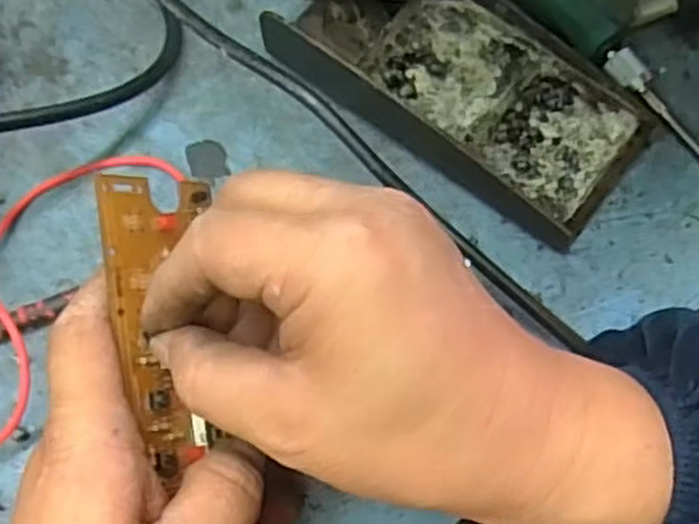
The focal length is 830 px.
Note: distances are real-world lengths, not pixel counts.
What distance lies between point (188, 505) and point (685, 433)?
0.153 meters

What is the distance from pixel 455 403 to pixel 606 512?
6.0 centimetres

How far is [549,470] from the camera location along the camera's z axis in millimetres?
237

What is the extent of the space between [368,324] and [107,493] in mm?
89

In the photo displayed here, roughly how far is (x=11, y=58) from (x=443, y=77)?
20.1 cm

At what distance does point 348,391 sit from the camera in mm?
224

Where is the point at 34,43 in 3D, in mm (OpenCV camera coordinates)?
(-147, -102, 399)

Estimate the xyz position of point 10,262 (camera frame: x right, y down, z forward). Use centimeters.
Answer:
(-14.6, 0.1, 36.3)

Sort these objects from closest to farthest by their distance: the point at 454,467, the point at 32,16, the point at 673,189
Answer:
the point at 454,467 → the point at 673,189 → the point at 32,16

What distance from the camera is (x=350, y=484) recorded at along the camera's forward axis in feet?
0.775

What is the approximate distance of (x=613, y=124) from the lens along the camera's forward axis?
36.5 cm

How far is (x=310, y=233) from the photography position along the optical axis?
0.224 m

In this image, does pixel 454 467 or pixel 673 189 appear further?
pixel 673 189

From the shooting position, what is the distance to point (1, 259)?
363 mm

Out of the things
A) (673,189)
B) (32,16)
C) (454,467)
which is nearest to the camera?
(454,467)

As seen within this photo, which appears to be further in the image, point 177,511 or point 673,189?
point 673,189

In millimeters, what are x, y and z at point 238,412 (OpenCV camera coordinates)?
(-32, 44, 241)

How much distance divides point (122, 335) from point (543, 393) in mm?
135

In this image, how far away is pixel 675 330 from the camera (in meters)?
0.277

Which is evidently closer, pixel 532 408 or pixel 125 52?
pixel 532 408

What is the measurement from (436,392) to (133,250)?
0.387 ft

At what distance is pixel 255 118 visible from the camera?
0.382 meters

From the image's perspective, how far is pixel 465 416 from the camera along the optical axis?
227 mm
